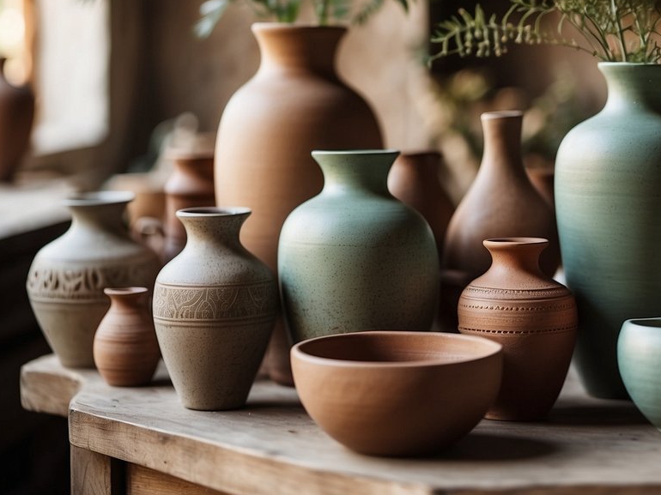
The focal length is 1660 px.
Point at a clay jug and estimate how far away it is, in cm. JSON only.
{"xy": [287, 141], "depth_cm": 188.8}
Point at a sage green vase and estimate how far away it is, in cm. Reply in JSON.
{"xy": [630, 215], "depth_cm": 173.0}
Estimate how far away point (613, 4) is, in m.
1.760
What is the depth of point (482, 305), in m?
1.672
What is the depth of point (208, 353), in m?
1.688
